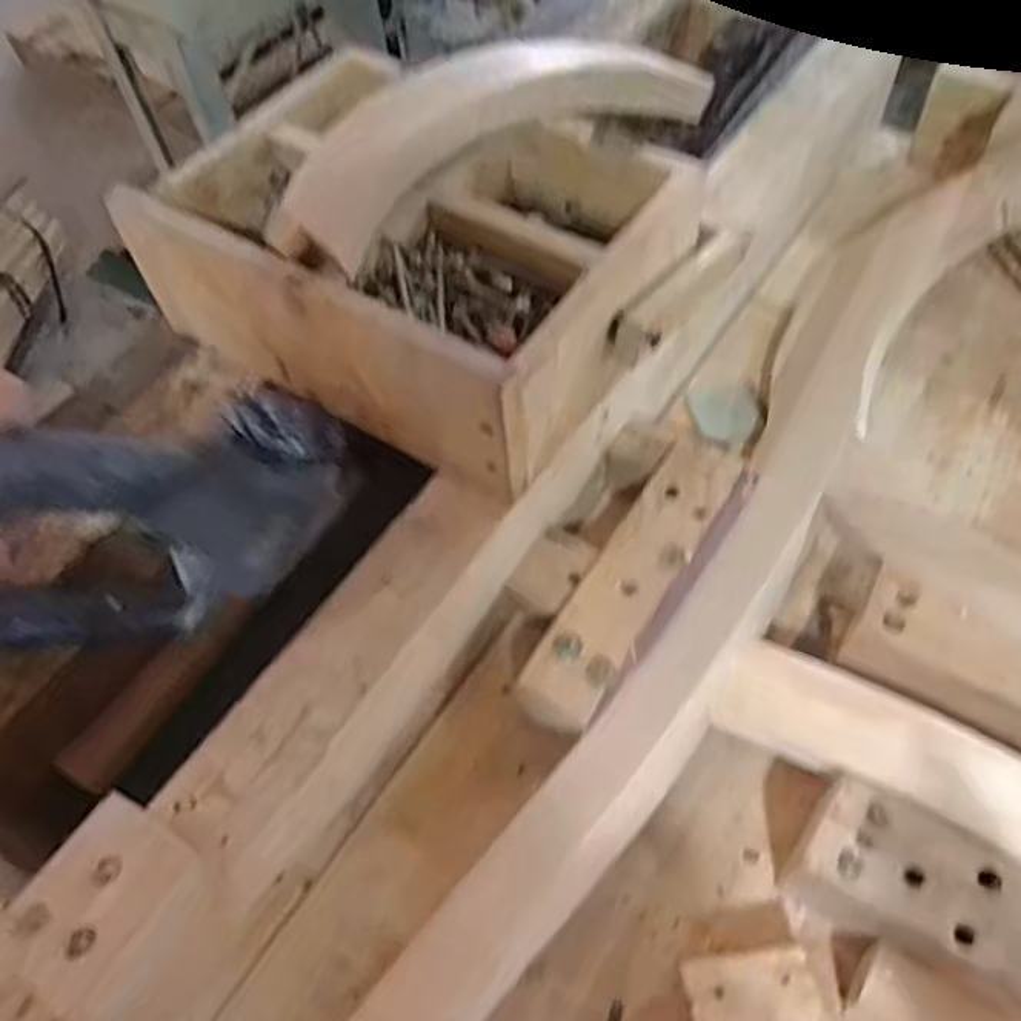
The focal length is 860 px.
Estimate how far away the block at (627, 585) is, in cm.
56.7
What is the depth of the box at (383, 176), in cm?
55.9
